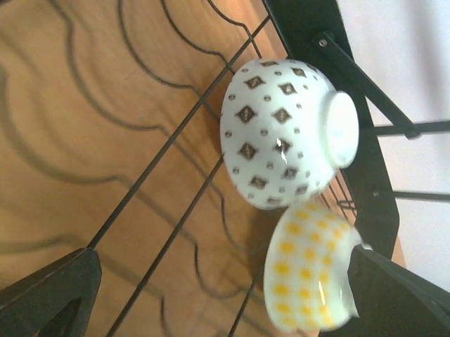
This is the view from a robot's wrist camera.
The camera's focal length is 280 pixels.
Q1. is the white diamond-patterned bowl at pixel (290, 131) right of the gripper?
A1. yes

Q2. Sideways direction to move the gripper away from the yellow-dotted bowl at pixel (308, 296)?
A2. left

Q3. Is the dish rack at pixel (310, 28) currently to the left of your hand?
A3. no

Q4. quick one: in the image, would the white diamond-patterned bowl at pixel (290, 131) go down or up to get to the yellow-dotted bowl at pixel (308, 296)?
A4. down

